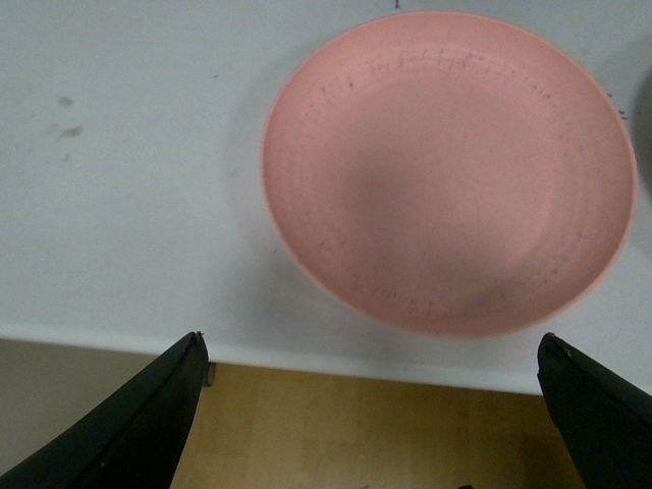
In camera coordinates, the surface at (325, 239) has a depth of 0.253 metres.
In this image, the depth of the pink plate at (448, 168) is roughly 0.273 metres.
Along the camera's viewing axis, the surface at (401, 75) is 0.293 metres out.
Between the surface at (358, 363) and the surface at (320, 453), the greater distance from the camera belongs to the surface at (320, 453).
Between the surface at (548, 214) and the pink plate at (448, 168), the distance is 0.070 metres.
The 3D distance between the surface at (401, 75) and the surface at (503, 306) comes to 0.176 metres.
